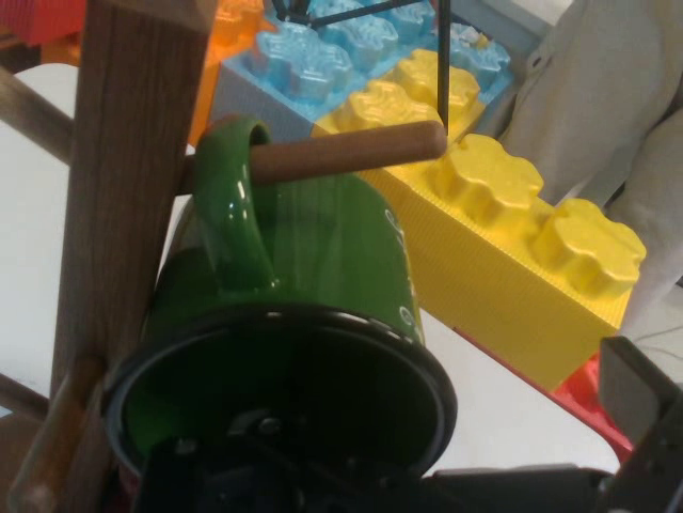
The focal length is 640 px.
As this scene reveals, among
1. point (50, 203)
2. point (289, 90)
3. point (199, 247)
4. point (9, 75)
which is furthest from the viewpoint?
point (289, 90)

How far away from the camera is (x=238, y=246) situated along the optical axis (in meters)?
0.15

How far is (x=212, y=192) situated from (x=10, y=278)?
0.32 m

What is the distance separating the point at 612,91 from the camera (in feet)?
2.74

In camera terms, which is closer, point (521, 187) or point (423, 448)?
point (423, 448)

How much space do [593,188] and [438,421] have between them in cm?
92.1

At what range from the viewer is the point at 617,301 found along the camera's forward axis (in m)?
0.80

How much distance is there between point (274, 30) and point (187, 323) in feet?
2.70

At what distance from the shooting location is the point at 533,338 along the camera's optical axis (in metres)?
0.84

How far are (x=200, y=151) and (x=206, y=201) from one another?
14mm

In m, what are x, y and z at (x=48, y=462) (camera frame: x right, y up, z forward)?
(-0.069, -0.049, 0.154)

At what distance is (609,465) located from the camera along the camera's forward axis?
48.3 centimetres

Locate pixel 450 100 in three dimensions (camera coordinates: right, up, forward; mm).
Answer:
(158, 226, 946)

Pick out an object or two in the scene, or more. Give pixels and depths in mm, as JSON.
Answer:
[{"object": "wooden rack", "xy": [123, 160], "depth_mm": 145}]

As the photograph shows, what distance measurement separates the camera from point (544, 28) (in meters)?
1.14

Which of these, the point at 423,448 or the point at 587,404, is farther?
the point at 587,404

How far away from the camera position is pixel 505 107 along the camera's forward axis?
3.451 ft

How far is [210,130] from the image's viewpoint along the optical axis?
162mm
